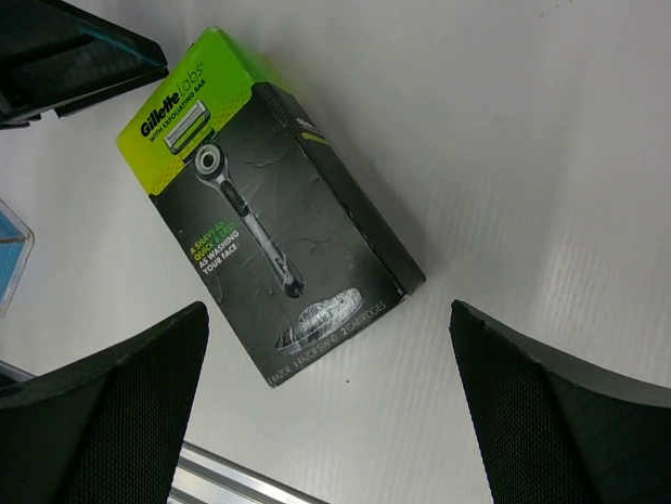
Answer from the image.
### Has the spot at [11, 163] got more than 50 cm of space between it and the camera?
no

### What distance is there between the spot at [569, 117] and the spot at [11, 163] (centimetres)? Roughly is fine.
44 cm

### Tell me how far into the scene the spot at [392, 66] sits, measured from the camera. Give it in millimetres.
247 mm

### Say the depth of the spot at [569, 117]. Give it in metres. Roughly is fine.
0.22 m

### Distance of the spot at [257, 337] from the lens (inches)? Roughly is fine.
9 in

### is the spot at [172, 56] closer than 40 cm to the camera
yes

